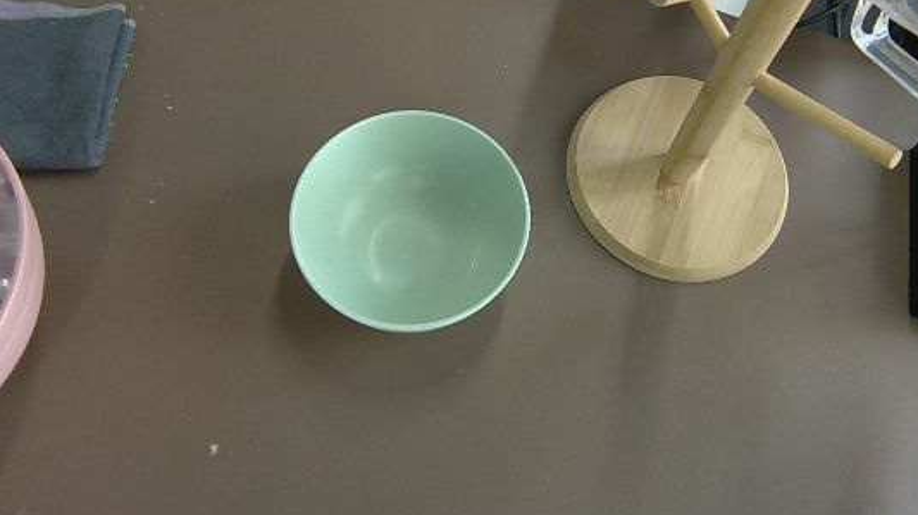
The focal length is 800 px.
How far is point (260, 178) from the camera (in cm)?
51.3
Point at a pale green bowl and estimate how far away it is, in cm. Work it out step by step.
Position in the image: (409, 217)
Endpoints: (290, 220), (529, 220)
Size in pixels = 529 − 290 = 239 px
Actual size ≈ 13.4 cm
Distance from the camera = focal length × actual size / size in pixels = 800 × 13.4 / 239 = 44.9 cm
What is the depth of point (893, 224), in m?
0.543
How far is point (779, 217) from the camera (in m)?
0.525
